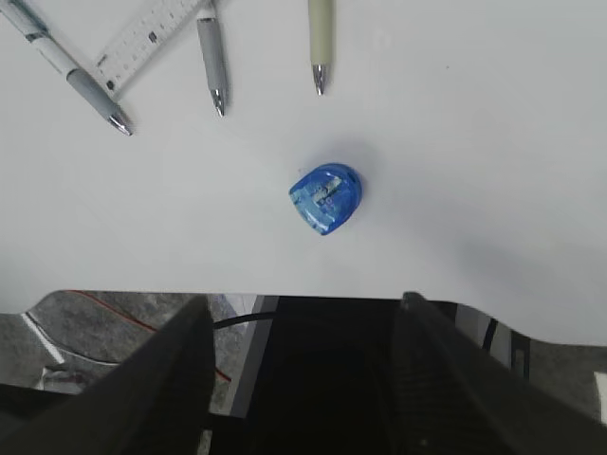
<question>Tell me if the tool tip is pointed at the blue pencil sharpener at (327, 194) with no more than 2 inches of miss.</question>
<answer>Yes</answer>
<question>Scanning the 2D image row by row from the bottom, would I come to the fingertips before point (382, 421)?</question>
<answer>No</answer>
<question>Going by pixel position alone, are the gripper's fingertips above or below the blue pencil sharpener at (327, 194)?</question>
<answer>Below</answer>
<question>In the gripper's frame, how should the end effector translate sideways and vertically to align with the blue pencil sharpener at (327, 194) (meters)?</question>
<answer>Right by 0.018 meters, down by 0.031 meters</answer>
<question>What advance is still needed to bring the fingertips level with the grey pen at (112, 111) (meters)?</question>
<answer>About 0.214 meters</answer>
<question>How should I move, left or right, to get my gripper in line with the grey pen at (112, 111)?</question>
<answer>Left</answer>
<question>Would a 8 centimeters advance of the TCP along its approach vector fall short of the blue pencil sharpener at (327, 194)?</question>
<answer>Yes</answer>
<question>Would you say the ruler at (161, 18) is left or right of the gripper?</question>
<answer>Left</answer>
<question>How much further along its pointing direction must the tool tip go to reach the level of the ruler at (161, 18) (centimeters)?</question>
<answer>About 21.1 centimeters</answer>
